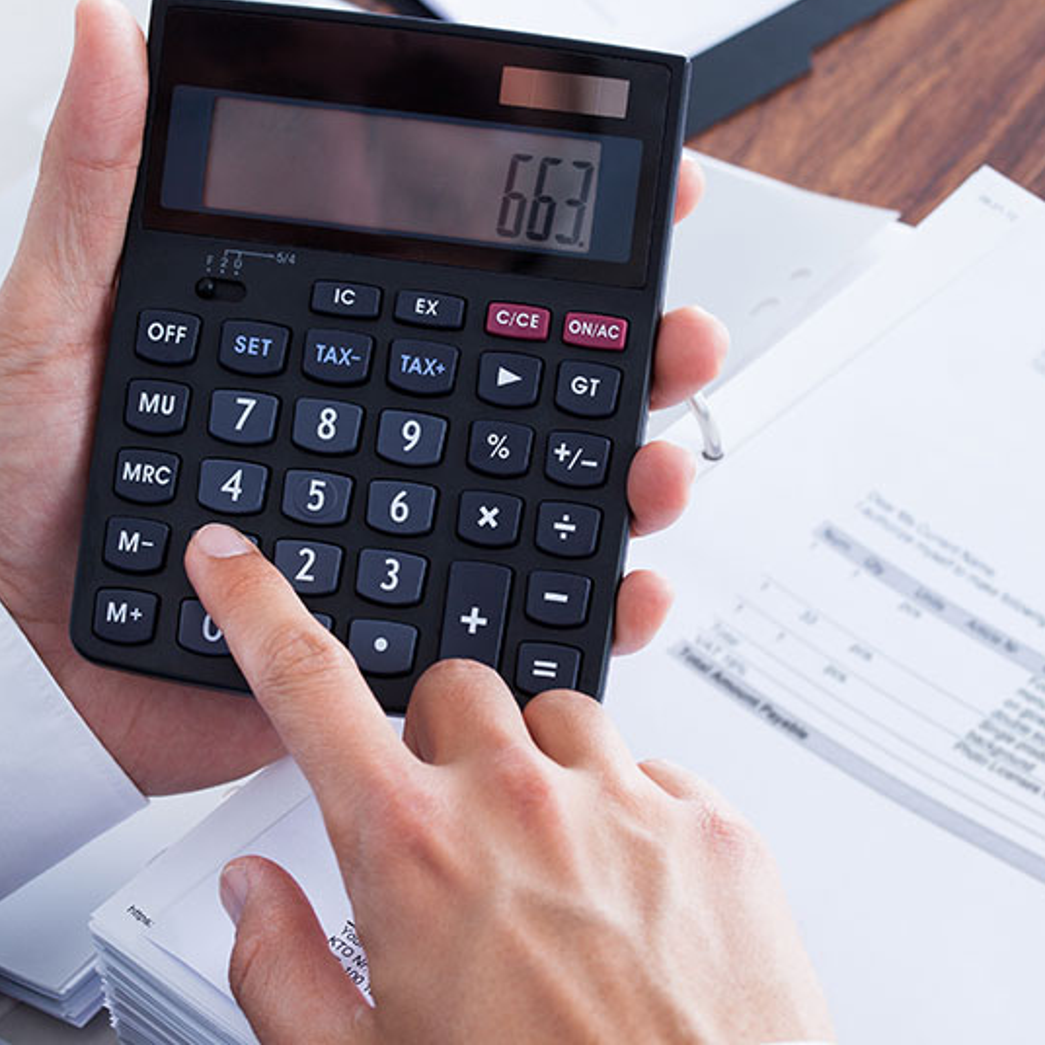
- Is the calculator display screen out past 1000 millimeters from the camera?
A. Yes
B. No
- B. No
- the depth at the calculator at <381, 342>?
A. 562 millimeters
B. 313 millimeters
- A. 562 millimeters
- What's the camera's distance to point <24, 860>?
A. 2264 millimeters
B. 1127 millimeters
C. 561 millimeters
- C. 561 millimeters
- What depth does the camera see point <583, 349> at?
A. 561 millimeters
B. 152 millimeters
C. 362 millimeters
D. 234 millimeters
- A. 561 millimeters
